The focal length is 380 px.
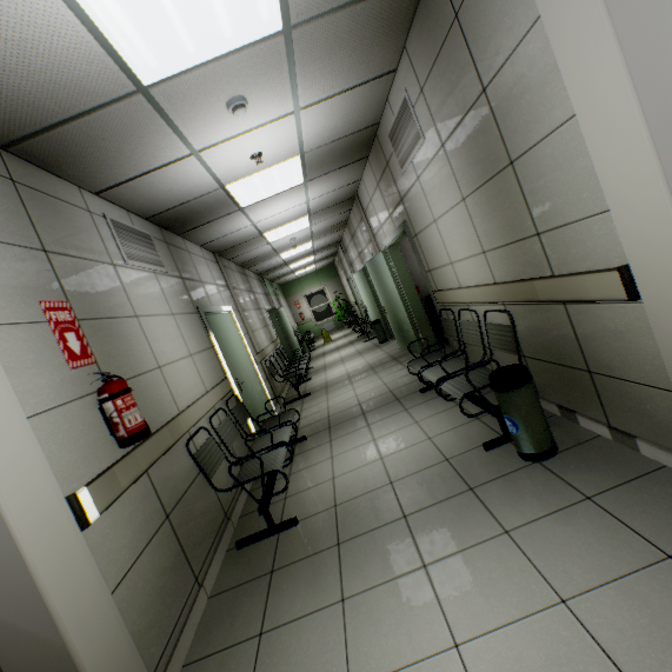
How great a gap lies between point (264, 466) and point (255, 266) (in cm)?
809

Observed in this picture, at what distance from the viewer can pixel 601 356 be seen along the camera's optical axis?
7.71 ft

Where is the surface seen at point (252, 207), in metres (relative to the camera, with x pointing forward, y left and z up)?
(5.49, 1.24, 1.90)

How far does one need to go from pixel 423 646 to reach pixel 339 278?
59.7ft

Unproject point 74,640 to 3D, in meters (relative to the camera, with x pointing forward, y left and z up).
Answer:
(1.59, 1.10, -1.28)

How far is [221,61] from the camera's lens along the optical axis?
2399 mm

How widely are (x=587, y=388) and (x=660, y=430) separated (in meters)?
0.53

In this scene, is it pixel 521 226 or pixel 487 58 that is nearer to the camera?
pixel 487 58

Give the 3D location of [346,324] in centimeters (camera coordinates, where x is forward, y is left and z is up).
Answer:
(1771, -49, 57)

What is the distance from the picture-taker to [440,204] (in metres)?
3.71

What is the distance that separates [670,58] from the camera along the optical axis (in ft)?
4.84

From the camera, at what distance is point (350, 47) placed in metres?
2.80

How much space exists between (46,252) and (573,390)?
149 inches

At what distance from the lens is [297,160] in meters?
4.47

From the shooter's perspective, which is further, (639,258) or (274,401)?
(274,401)

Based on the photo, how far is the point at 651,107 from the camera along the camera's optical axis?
58.6 inches

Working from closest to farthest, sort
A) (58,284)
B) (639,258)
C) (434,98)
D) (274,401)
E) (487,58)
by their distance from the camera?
1. (639,258)
2. (487,58)
3. (58,284)
4. (434,98)
5. (274,401)

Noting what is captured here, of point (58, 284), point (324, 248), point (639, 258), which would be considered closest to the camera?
point (639, 258)

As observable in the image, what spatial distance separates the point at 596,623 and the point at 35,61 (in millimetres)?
3634

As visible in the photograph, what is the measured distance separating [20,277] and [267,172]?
302 cm

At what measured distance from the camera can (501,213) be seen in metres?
2.75

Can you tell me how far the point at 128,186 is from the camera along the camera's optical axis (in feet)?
11.3
